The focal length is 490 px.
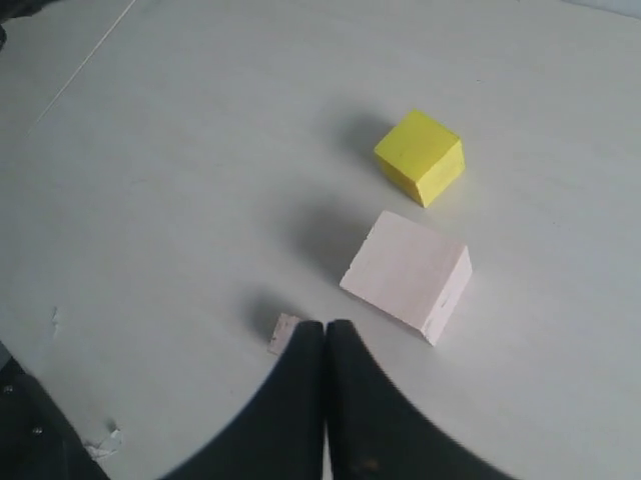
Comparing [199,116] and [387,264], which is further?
[199,116]

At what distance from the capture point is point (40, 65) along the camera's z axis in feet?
2.862

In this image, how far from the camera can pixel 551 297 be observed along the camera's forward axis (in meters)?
0.443

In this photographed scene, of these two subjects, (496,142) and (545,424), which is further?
(496,142)

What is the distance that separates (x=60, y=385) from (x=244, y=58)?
48.5 cm

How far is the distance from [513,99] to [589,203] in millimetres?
140

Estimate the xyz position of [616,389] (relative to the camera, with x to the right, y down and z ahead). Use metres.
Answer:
(0.239, 0.136, 0.400)

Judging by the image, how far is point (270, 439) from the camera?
0.231 ft

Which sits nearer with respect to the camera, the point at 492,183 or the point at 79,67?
the point at 492,183

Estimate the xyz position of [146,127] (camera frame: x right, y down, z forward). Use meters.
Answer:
(-0.248, -0.135, 0.716)

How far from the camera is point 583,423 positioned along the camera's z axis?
1.308 ft

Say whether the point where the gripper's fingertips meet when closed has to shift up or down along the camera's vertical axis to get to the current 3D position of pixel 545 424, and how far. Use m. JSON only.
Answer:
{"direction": "down", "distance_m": 0.133}

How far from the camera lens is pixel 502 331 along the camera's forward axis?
0.446m

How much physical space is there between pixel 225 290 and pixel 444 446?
51.4 cm

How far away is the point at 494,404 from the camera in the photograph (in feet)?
1.397

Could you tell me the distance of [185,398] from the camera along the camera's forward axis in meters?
0.530

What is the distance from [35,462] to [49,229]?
309mm

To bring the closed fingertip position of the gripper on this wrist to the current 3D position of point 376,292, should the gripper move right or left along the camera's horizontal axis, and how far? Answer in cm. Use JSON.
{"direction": "right", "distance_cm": 4.7}

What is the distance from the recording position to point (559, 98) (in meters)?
0.514

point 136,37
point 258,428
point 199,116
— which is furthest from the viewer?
point 136,37

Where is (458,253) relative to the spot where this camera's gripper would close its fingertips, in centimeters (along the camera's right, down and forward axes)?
(11.2, -0.7, 28.3)

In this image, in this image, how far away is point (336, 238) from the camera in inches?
21.28

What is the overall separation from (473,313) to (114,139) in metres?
0.558

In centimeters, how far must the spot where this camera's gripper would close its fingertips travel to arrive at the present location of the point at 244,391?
42.2

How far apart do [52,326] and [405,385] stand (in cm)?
45.4

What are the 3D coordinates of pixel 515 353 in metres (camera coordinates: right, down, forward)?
(0.172, 0.116, 0.435)

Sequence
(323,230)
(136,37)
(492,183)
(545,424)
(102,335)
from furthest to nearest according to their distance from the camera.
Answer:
1. (136,37)
2. (102,335)
3. (323,230)
4. (492,183)
5. (545,424)
